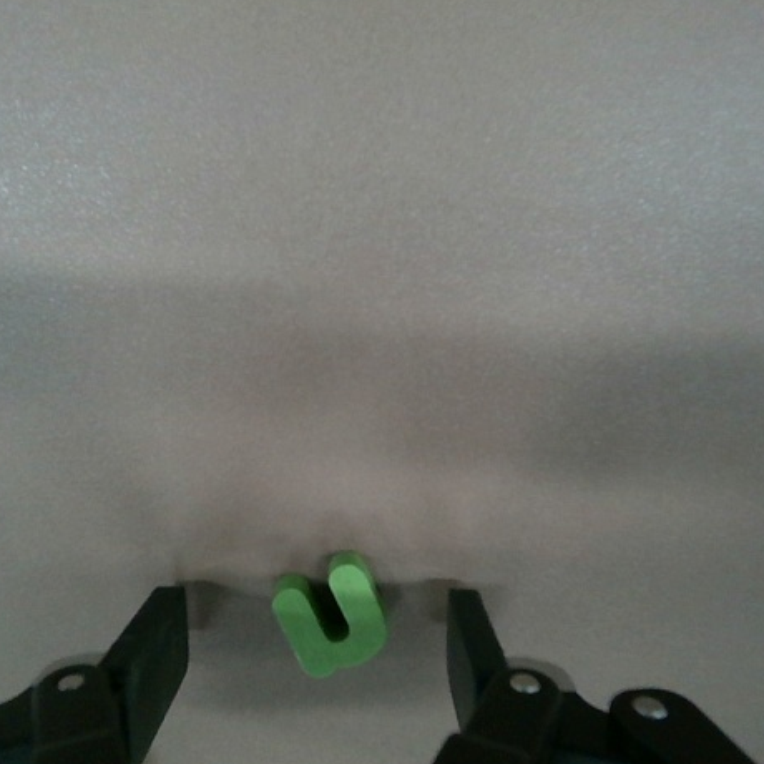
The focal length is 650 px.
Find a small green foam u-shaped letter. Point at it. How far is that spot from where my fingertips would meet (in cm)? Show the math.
Where the fingertips would meet: pixel (315, 640), depth ≈ 16.4 cm
Small green foam u-shaped letter: pixel (326, 640), depth ≈ 14.8 cm
Forward = object depth - fingertip depth = 14.8 - 16.4 = -1.6 cm
Right of the fingertips ≈ 0.4 cm
Down from the fingertips ≈ -0.6 cm
Straight-line distance = √(forward² + right² + down²) = √((-1.6)² + 0.4² + (-0.6)²) = 1.8 cm
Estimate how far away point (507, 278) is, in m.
0.143
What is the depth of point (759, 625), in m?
0.157
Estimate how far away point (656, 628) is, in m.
0.157
